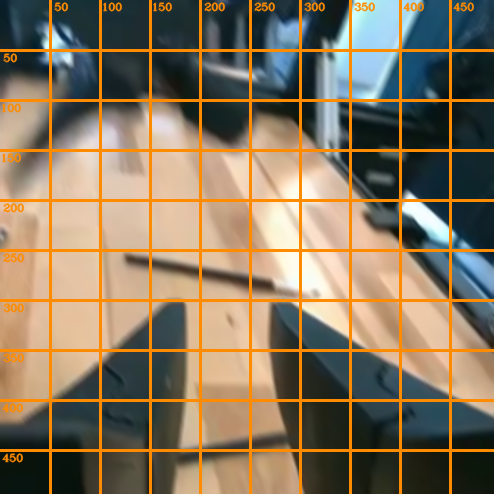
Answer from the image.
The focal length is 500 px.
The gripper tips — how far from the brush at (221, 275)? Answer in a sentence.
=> The fingertips are 0.237m from the brush at (221, 275).
